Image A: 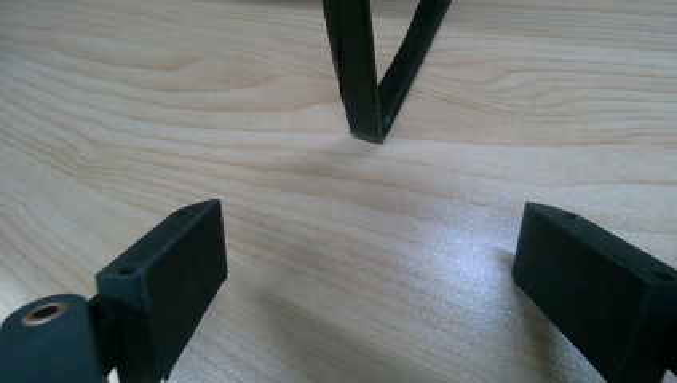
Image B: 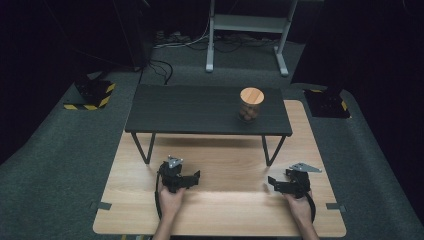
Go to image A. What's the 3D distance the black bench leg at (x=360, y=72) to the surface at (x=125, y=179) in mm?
About 143 mm.
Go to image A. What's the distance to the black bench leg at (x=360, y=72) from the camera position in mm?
About 134 mm.
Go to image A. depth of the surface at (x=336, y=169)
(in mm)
About 171 mm.
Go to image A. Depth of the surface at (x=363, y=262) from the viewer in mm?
About 144 mm.
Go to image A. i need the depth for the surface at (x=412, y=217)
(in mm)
About 151 mm.
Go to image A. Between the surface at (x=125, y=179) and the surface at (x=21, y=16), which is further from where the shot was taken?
The surface at (x=21, y=16).
